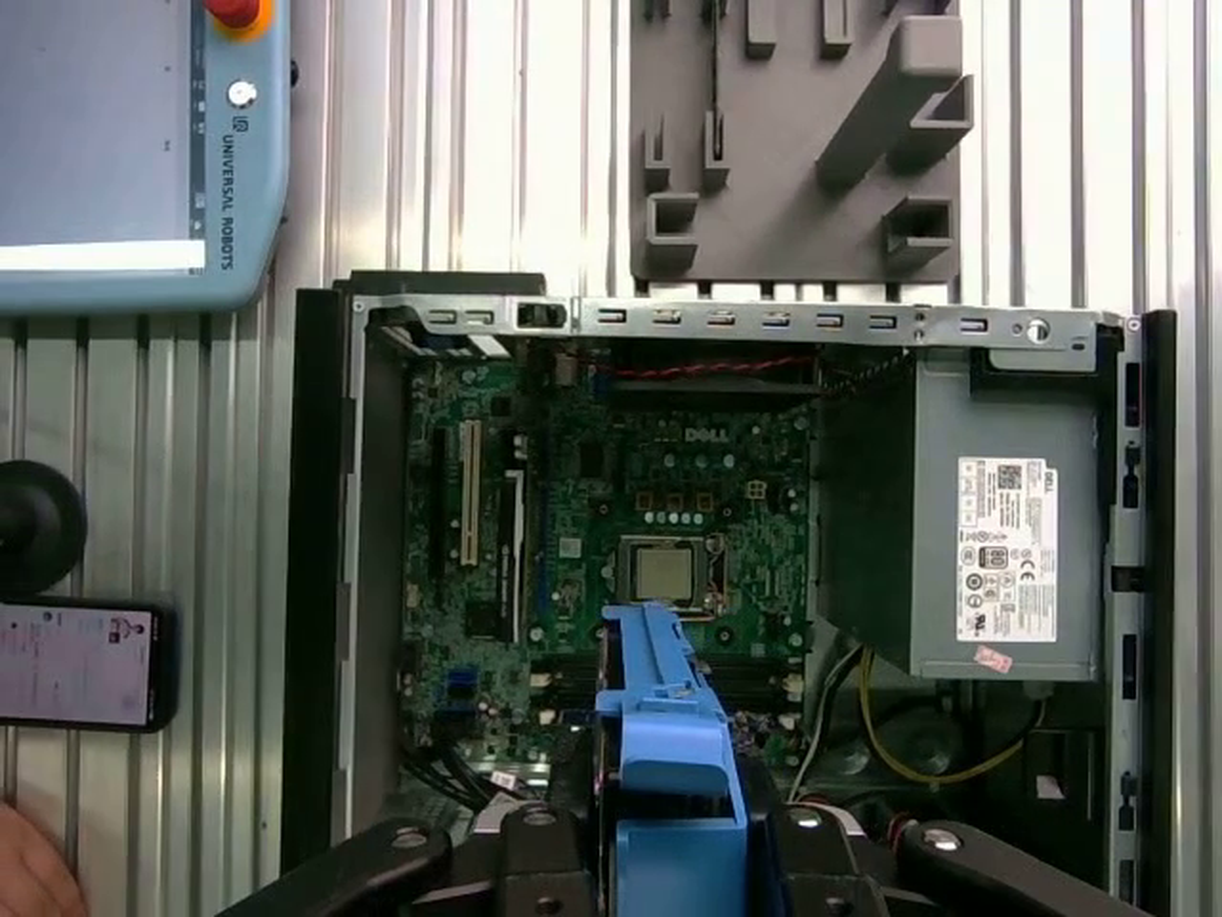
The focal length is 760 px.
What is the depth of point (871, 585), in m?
0.368
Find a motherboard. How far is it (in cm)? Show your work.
Pixel: (562, 501)
Edges: (406, 554), (809, 565)
Size in pixels = √((809 - 406)² + (565 - 554)²) = 403 px
Physical size ≈ 24.3 cm
Distance = focal length × physical size / size in pixels = 760 × 24.3 / 403 = 45.8 cm
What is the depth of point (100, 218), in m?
0.445
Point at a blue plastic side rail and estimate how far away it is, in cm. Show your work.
Pixel: (680, 868)
Edges: (621, 767), (731, 755)
Size in pixels = √((731 - 621)² + (767 - 755)²) = 111 px
Physical size ≈ 1.8 cm
Distance = focal length × physical size / size in pixels = 760 × 1.8 / 111 = 12.3 cm
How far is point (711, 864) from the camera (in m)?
0.117
